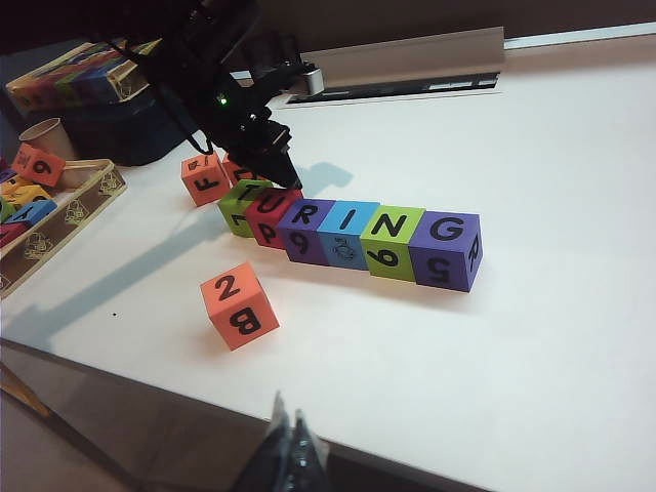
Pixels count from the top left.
### Which sits in front relative to the camera, pixel column 118, row 103 or pixel column 34, row 282?
A: pixel column 118, row 103 B: pixel column 34, row 282
B

### Of pixel column 50, row 37 and pixel column 112, row 249, which one is farther from the camera?
A: pixel column 50, row 37 B: pixel column 112, row 249
B

### How far away from the viewer does pixel column 427, row 472 sit?
A: 9.4 cm B: 31.0 cm C: 17.1 cm
B

### Looking at this photo, is pixel column 303, row 100 or pixel column 492, row 231 farther from where the picture was taken?
A: pixel column 492, row 231 B: pixel column 303, row 100
B

### How far is it from pixel column 50, row 37 over to pixel column 427, row 472?
A: 21.5 cm B: 42.0 cm
B

